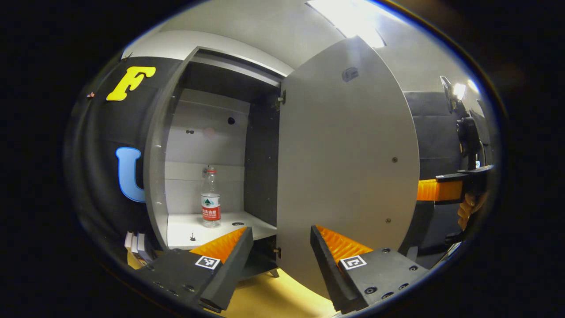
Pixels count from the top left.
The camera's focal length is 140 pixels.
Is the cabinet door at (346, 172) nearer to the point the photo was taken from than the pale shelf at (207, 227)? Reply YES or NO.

YES

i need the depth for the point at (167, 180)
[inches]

16.7 in

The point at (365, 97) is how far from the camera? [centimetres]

23.8 cm

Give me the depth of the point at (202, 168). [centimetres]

51.8 cm

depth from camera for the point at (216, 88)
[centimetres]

49.9 cm

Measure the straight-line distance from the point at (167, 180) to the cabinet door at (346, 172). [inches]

24.0 in

